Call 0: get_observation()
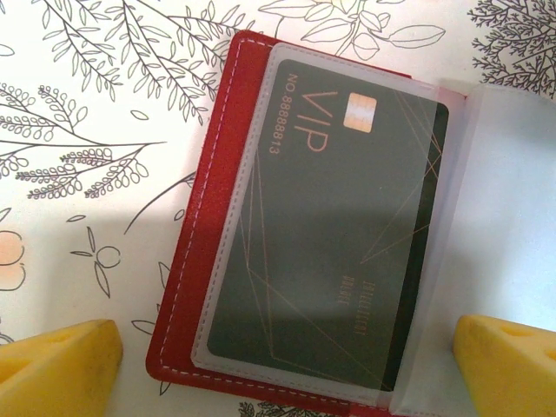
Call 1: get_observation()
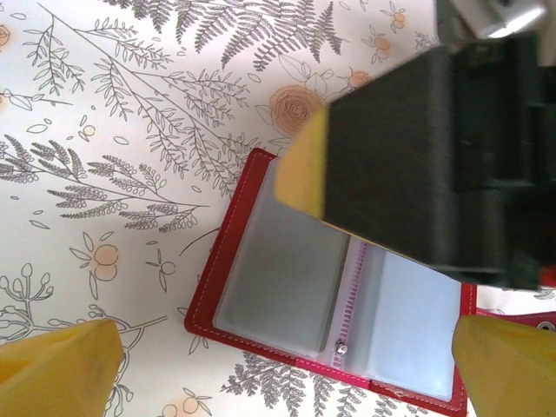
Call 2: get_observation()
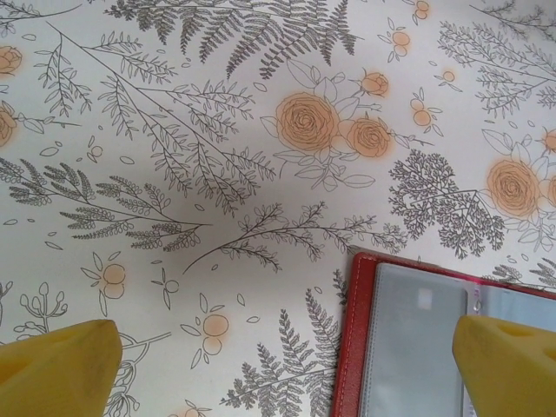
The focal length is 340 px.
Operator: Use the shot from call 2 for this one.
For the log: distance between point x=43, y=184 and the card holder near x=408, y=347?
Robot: 21.4 cm
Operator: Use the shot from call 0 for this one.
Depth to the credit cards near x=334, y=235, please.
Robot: 9.5 cm
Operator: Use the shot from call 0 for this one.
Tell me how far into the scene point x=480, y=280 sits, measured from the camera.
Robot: 9.9 cm
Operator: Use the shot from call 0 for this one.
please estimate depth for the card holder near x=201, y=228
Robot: 9.4 cm
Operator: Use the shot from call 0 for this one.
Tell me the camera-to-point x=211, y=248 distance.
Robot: 9.3 cm
